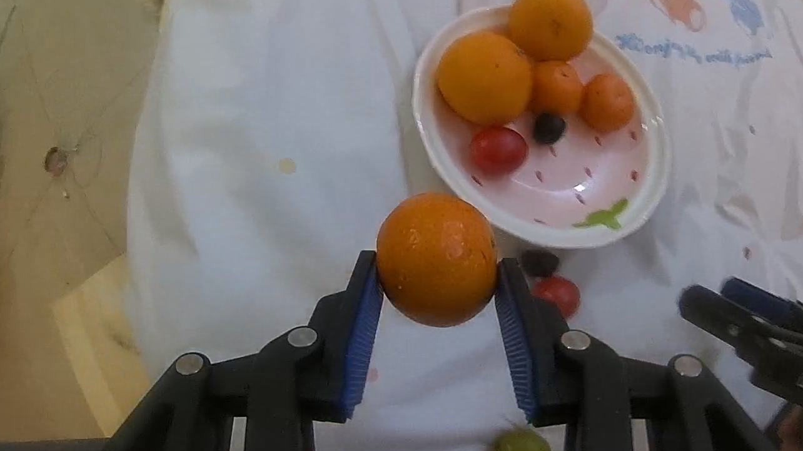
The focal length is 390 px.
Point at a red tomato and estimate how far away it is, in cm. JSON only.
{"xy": [499, 150], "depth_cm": 23.8}
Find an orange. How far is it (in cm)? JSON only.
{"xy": [436, 257], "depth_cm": 10.4}
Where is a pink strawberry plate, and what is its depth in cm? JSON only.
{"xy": [586, 189], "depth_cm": 26.5}
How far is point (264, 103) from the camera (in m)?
0.219
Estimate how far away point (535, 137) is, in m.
0.267
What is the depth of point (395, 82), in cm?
25.7
